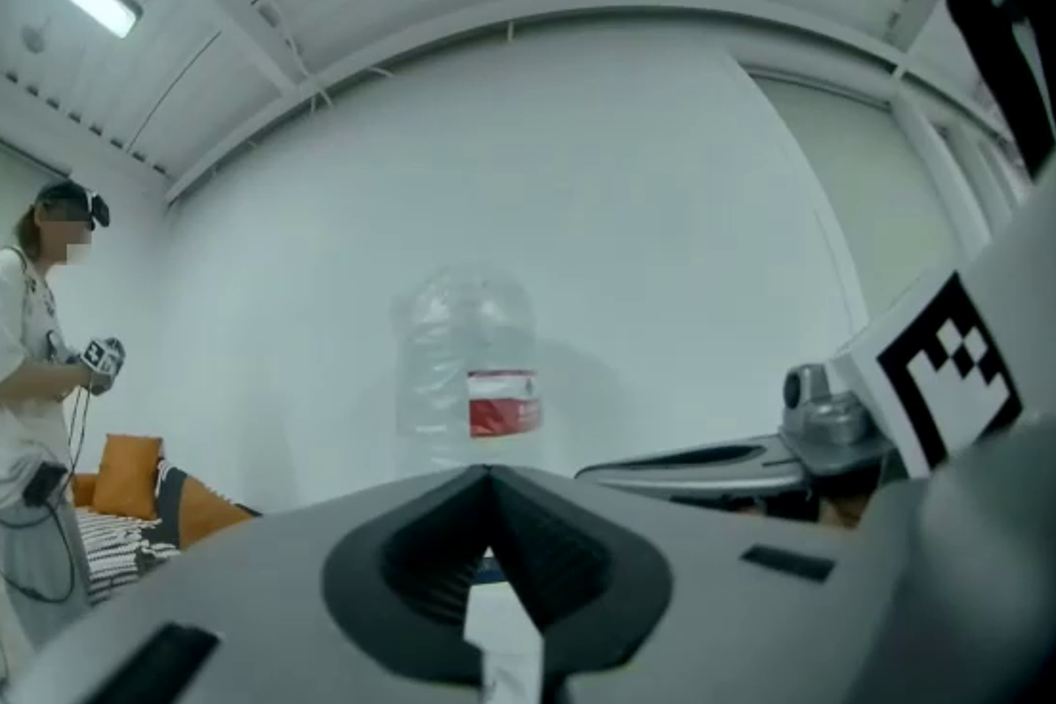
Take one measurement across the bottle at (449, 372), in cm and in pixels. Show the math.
Actual span: about 22.8 cm
Edge pixels: (398, 372), (535, 372)
Span in pixels = 535 - 398 = 137 px
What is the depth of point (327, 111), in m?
1.260
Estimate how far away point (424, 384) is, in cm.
43.2
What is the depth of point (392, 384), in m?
0.773
